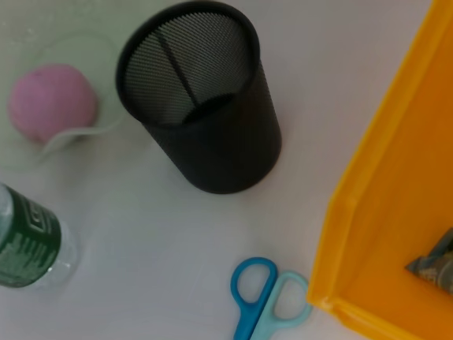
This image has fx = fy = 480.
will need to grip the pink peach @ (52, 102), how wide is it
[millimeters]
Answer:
67 millimeters
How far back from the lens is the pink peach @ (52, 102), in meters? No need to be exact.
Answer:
0.35 meters
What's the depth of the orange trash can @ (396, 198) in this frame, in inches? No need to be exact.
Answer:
12 inches
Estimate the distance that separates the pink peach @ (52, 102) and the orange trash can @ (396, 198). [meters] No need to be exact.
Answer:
0.25 meters
